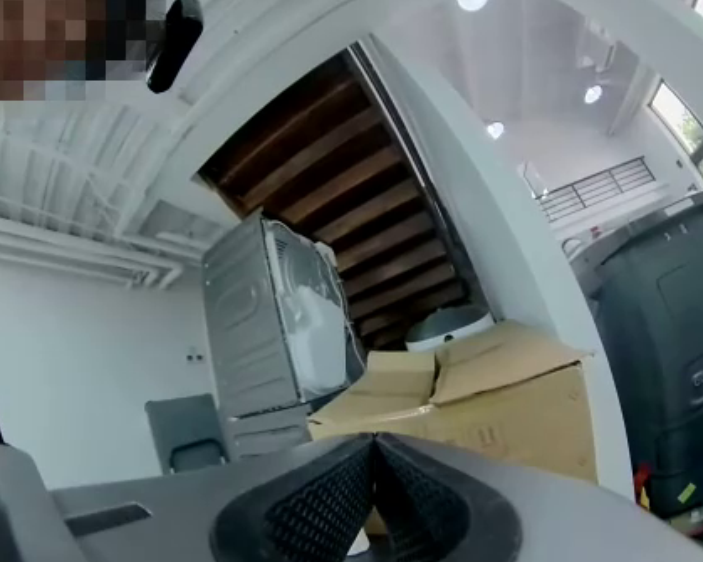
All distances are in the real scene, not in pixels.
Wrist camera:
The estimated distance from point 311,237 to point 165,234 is 1.33 m.
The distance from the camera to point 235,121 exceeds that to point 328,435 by 0.84 m.
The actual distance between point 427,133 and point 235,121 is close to 1.05 m.
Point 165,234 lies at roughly 1.81 m from the camera.
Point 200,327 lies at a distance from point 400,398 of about 2.55 m.
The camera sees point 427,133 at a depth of 1.23 m.
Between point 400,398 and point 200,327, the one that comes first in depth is point 400,398.
